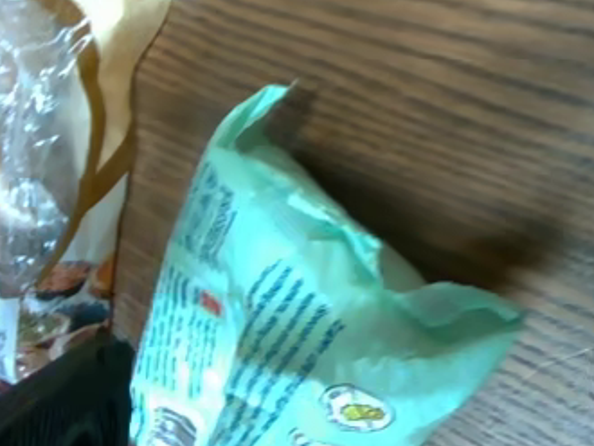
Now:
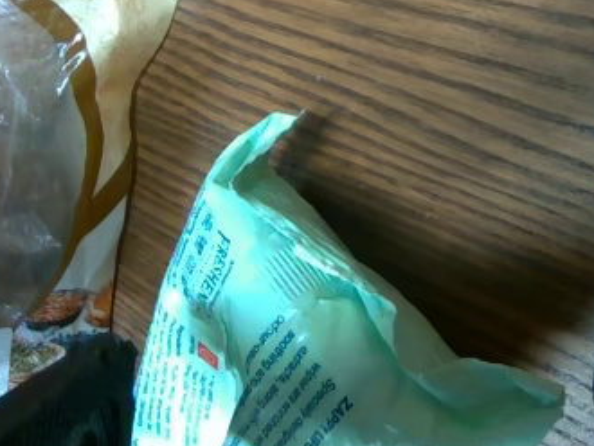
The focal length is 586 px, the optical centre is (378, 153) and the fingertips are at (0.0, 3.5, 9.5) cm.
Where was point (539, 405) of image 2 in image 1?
[502, 322]
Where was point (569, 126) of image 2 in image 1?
[530, 90]
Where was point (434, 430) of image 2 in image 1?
[413, 344]
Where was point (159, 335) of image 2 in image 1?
[165, 290]
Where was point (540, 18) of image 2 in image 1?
out of view
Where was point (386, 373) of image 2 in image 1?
[371, 296]
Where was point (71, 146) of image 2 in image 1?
[75, 124]
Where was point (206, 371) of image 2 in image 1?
[209, 319]
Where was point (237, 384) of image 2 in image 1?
[239, 323]
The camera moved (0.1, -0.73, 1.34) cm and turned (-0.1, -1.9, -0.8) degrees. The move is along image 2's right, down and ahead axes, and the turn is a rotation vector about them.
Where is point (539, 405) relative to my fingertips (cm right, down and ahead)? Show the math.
Same point in image 1: (502, 322)
Lens distortion: small
Corrected for the turn = (502, 322) rotated by (0.1, 1.9, 0.8) degrees = (520, 324)
Disparity in y = 324 - 405 = -81 px
Pixels from centre = 324 - 153 = 171 px
Depth = (focal length * move down - pixels from centre * move ahead) / disparity = (586 * (-0.73) - 171 * 1.34) / (-81) = (-427.78 - 229.14) / (-81) = -656.92 / (-81) = 8.1 cm
Right of the camera = (x - centre x) * depth / focal length = (539 - 378) * 8.1 / 586 = 2.2 cm
Down from the camera = (y - centre y) * depth / focal length = (405 - 153) * 8.1 / 586 = 3.5 cm
From the fingertips = (right, down, depth) - fingertips = (2.2, 3.5, 8.1) - (0.0, 3.5, 9.5) = (2.2, 0.0, -1.4) cm
Is that point where the fingertips would close? maybe
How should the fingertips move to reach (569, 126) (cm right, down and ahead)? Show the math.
Same point in image 1: (530, 90)
Lens distortion: small
Corrected for the turn = (530, 90) rotated by (0.1, 1.9, 0.8) degrees = (552, 91)
Disparity in y = 91 - 126 = -35 px
Pixels from centre = 91 - 153 = -62 px
Depth = (focal length * move down - pixels from centre * move ahead) / disparity = (586 * (-0.73) - (-62) * 1.34) / (-35) = (-427.78 - (-83.08)) / (-35) = -344.7 / (-35) = 9.8 cm
Right of the camera = (x - centre x) * depth / focal length = (569 - 378) * 9.8 / 586 = 3.2 cm
Down from the camera = (y - centre y) * depth / focal length = (126 - 153) * 9.8 / 586 = -0.5 cm
From the fingertips = (right, down, depth) - fingertips = (3.2, -0.5, 9.8) - (0.0, 3.5, 9.5) = (3.2, -4.0, 0.3) cm
Is that point where the fingertips would close? no
